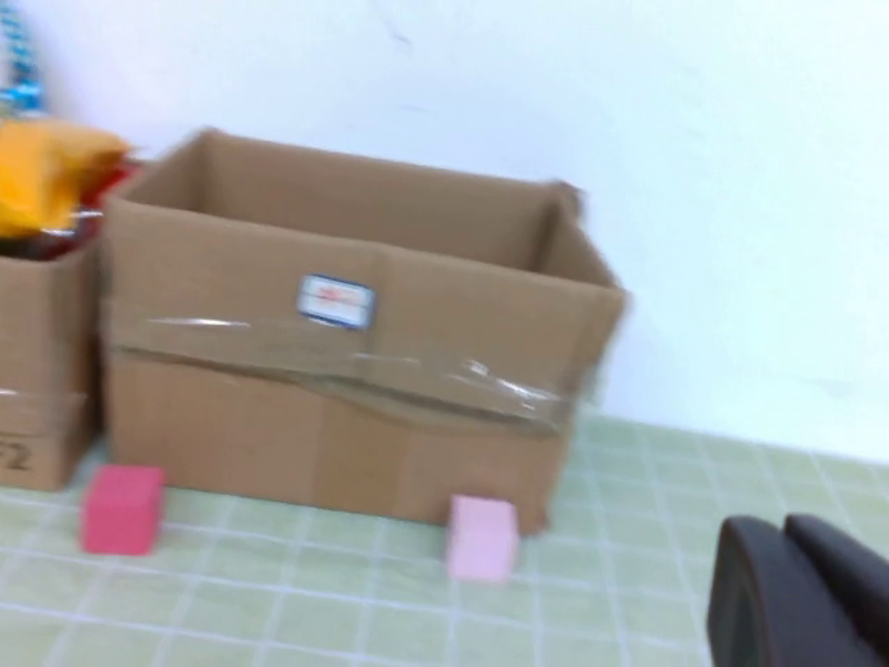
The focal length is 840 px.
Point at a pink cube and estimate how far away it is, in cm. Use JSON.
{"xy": [482, 535], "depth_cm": 50.6}
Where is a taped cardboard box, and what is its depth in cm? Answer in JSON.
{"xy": [354, 353], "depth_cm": 48.3}
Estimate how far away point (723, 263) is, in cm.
64.8
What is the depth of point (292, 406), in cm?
50.9
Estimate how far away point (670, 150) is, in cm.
60.8
